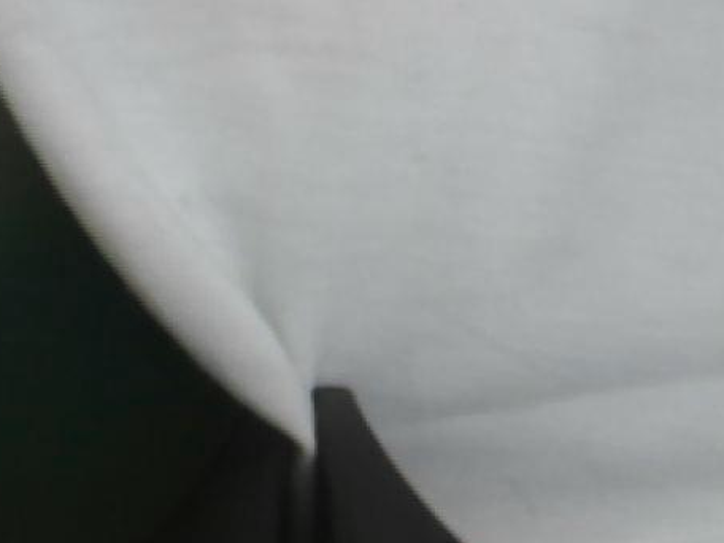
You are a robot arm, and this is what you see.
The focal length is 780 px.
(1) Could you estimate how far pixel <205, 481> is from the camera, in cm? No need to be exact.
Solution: Somewhere near 9 centimetres.
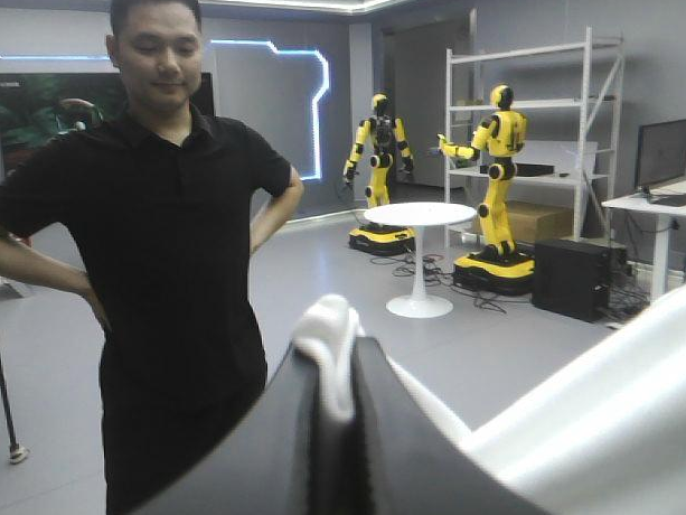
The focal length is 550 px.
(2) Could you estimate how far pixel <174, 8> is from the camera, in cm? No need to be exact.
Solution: Somewhere near 82 centimetres.
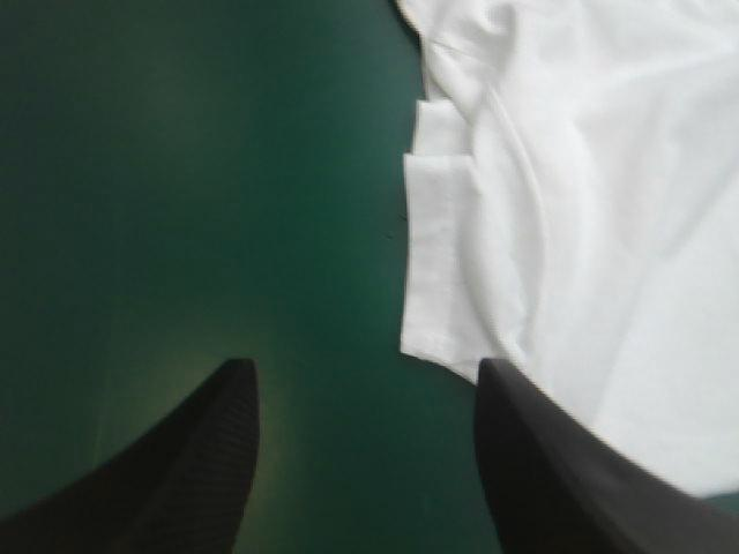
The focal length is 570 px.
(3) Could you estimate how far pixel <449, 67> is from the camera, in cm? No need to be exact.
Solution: Somewhere near 31 centimetres.
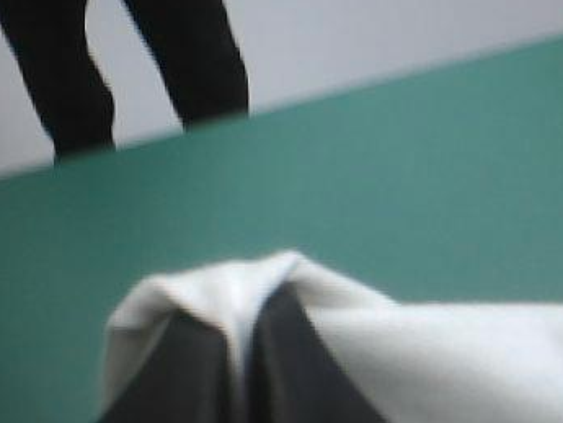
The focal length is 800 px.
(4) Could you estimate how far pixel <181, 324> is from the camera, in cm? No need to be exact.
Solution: Somewhere near 10 centimetres.
